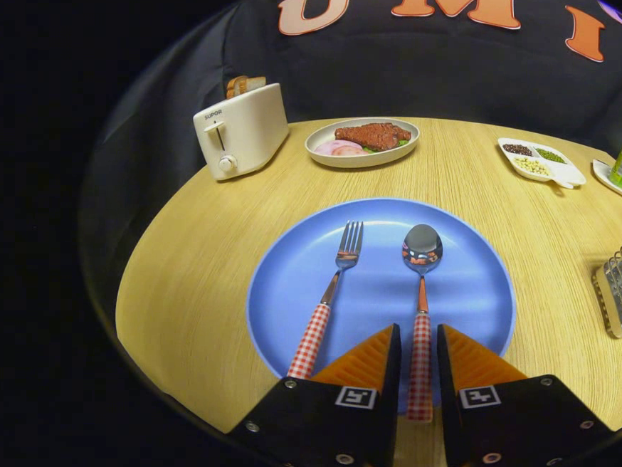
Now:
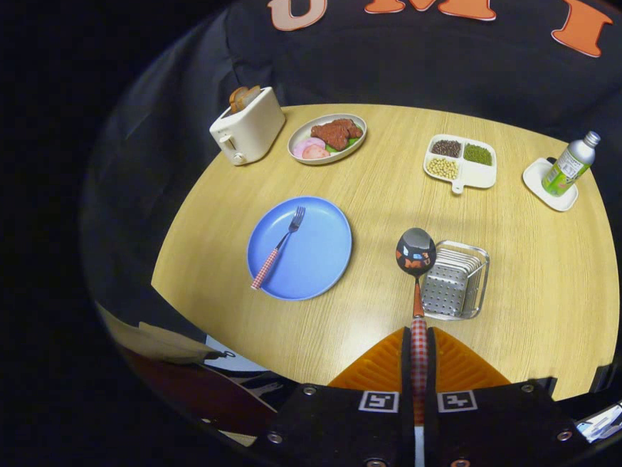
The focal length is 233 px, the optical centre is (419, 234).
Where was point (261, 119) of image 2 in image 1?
[265, 116]
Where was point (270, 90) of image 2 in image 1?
[277, 85]
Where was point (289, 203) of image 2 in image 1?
[332, 214]
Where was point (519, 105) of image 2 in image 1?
[544, 116]
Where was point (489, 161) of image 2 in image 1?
[563, 161]
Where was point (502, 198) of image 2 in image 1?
[596, 194]
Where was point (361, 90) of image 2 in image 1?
[374, 108]
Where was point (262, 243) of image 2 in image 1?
[284, 291]
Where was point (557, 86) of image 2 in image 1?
[573, 93]
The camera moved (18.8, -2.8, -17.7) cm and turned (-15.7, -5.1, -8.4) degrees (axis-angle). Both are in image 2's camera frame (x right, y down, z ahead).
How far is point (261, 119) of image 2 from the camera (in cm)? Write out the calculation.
Match in image 1: (265, 116)
Lens distortion: too large to triangulate
Depth by eye ≈ 41.0 cm
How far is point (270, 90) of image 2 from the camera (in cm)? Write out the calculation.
Match in image 1: (277, 85)
Lens distortion: too large to triangulate
Depth by eye ≈ 39.9 cm
